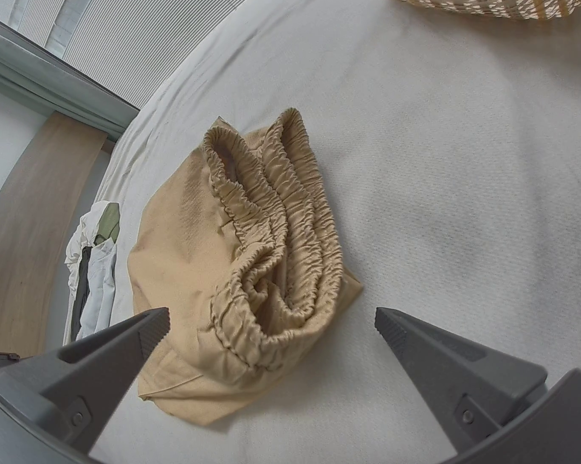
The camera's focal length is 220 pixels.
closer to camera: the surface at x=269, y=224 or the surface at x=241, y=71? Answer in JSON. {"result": "surface at x=269, y=224"}
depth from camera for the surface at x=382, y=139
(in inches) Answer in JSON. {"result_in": 5.1}
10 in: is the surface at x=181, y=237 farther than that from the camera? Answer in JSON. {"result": false}
